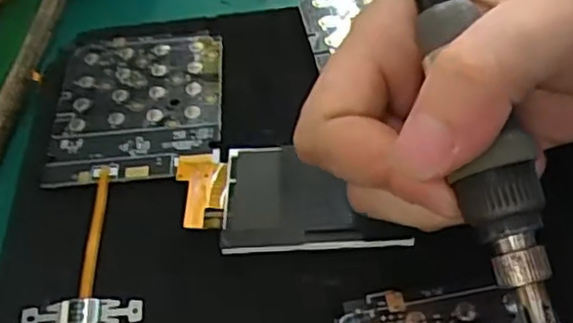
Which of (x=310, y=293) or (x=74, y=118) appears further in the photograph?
(x=74, y=118)

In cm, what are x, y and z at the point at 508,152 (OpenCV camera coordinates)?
(5.1, -0.2, 15.3)

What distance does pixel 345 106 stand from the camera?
17.2 cm

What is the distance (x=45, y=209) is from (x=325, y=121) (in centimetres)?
11.4

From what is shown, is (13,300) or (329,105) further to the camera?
(13,300)

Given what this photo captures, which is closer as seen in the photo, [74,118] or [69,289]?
[69,289]

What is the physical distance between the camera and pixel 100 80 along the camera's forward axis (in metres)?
0.271

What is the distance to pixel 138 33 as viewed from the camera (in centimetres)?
28.9

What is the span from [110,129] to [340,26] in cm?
10.3

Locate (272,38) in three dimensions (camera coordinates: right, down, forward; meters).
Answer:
(-0.006, -0.052, 0.283)

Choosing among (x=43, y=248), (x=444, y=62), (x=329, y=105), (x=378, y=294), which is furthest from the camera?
(x=43, y=248)

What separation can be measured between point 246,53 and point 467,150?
14.6cm

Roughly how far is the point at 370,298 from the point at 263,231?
41 mm

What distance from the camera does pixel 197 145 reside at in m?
0.244

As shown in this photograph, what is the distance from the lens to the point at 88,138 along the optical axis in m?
0.249

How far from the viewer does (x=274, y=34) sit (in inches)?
11.25

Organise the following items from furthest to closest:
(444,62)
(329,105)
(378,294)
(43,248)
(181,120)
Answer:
(181,120) → (43,248) → (378,294) → (329,105) → (444,62)

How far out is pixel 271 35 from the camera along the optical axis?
285 mm

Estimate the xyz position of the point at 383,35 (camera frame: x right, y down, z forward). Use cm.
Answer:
(2.6, -3.3, 17.7)

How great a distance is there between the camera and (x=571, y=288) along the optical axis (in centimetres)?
19.0

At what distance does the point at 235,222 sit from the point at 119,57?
0.100 meters

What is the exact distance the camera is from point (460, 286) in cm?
19.5

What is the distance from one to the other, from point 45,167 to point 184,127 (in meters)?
0.051
